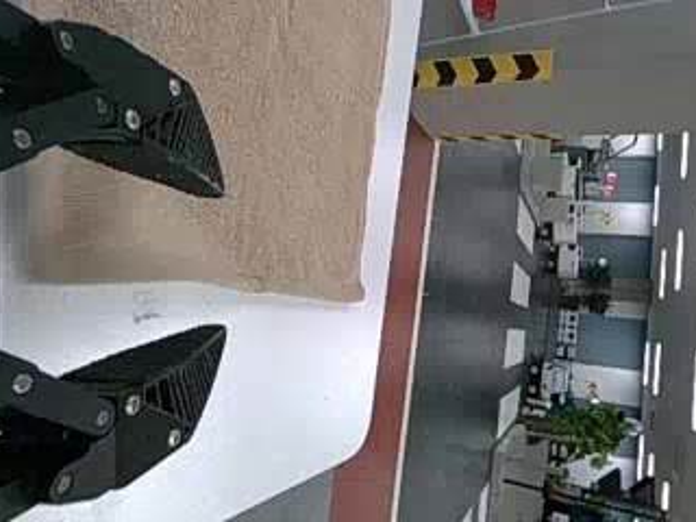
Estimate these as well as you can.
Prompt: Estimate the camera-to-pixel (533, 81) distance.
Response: Around 2.07 meters.

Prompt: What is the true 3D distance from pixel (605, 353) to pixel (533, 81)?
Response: 13.95 meters or so.

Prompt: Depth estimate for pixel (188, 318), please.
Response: It's about 0.30 meters away.

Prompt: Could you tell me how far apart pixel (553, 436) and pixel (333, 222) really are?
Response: approx 8.50 meters

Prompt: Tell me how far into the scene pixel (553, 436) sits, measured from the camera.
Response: I'd estimate 7.62 meters.

